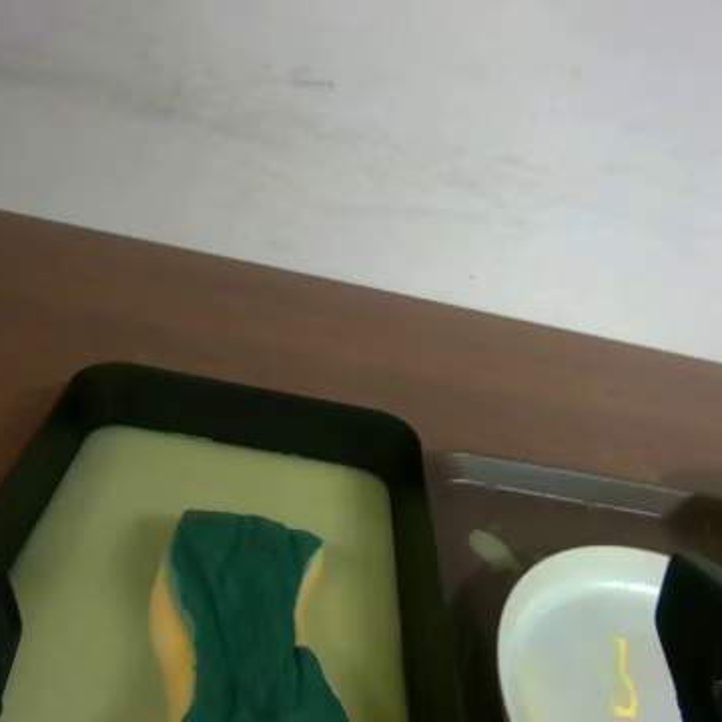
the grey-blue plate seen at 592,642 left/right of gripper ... right
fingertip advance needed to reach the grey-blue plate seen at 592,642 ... 0.150 metres
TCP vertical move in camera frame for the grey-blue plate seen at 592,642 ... down
